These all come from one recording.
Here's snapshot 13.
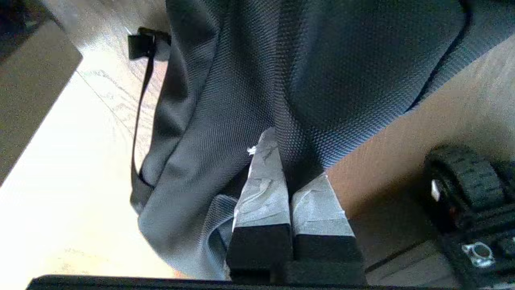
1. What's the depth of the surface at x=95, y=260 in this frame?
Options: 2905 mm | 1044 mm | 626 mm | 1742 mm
626 mm
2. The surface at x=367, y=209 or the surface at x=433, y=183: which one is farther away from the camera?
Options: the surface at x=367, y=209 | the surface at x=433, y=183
the surface at x=367, y=209
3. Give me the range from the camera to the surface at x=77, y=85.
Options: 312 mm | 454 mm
312 mm
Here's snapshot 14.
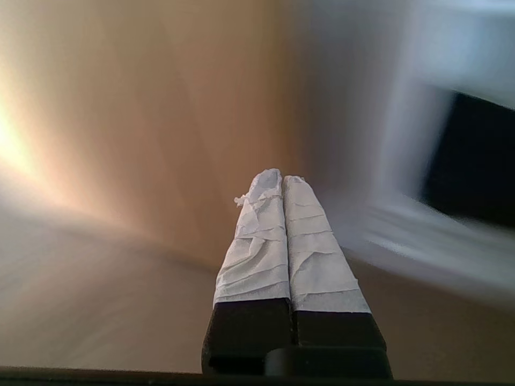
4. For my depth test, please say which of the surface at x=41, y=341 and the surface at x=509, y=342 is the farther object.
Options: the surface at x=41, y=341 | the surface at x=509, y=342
the surface at x=41, y=341
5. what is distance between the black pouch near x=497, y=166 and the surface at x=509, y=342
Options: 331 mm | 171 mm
331 mm
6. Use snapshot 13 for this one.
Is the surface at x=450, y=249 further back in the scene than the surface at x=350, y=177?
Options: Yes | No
No
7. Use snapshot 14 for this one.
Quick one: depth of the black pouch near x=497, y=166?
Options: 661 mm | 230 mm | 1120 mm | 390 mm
661 mm
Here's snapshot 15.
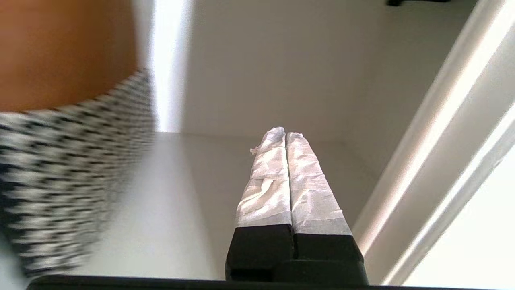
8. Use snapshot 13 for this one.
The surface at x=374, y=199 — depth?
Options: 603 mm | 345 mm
603 mm
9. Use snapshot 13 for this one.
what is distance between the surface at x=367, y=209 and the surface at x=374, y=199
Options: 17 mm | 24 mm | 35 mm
35 mm
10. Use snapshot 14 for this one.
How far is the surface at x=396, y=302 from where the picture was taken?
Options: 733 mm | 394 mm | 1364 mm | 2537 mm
733 mm
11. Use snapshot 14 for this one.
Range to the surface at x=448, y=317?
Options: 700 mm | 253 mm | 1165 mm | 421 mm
700 mm
